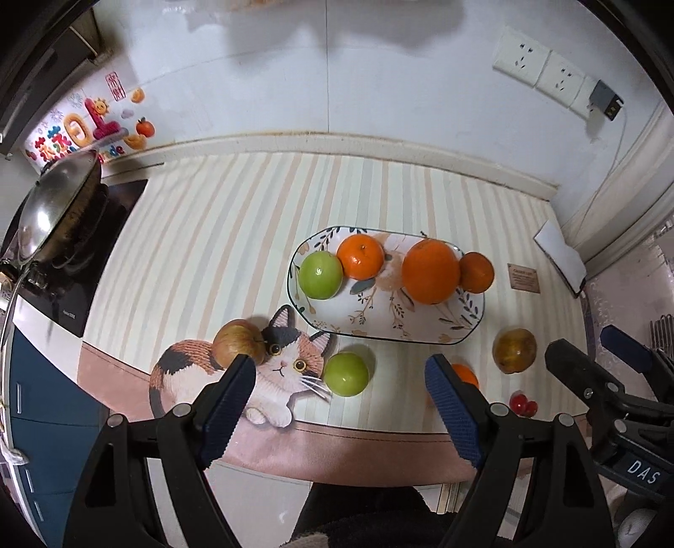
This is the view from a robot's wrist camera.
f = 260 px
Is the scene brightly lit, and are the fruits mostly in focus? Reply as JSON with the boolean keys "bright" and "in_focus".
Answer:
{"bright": true, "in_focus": true}
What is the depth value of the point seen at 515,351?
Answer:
About 280 millimeters
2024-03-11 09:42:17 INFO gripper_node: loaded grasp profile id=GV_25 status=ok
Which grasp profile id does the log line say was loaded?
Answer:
The log line says grasp profile GV_25 was loaded.
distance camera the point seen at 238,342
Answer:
About 275 millimeters
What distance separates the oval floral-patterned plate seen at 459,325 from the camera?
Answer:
About 332 millimeters
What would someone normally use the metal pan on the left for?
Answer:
Cooking food
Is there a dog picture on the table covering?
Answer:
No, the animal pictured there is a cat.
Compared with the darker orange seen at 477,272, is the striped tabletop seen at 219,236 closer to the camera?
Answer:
No
